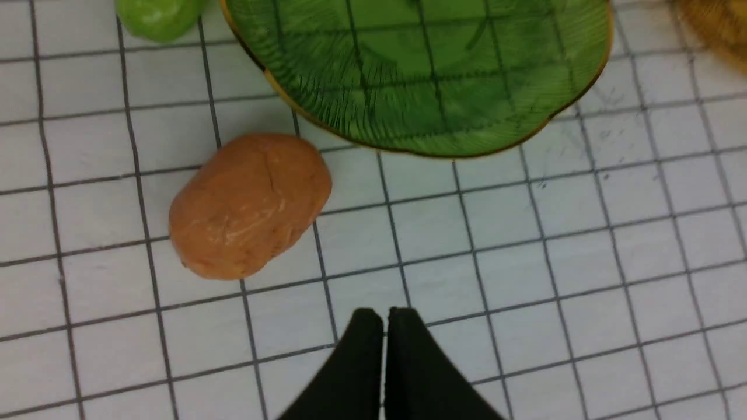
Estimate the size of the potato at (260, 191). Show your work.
True size ≈ 8.8 cm
Edge pixels: (187, 267), (308, 143)
Size in the image = √((308 - 187)² + (267 - 143)²) = 173 px
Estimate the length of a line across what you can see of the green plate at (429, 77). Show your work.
True size ≈ 20.1 cm
Edge pixels: (269, 79), (595, 79)
Size in the image = 595 - 269 = 326 px
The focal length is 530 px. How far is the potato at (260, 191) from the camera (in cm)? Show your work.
Distance = focal length · true size / size in the image = 530 · 8.8 / 173 = 27.0 cm
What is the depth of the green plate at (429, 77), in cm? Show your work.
Distance = focal length · true size / size in the image = 530 · 20.1 / 326 = 32.7 cm
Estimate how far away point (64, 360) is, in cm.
28.5
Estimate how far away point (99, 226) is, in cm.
29.9
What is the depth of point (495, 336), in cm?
32.6
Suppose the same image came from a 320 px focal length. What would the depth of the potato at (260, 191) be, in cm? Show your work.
Distance = focal length · true size / size in the image = 320 · 8.8 / 173 = 16.3 cm
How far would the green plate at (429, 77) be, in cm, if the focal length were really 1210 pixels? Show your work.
Distance = focal length · true size / size in the image = 1210 · 20.1 / 326 = 74.6 cm
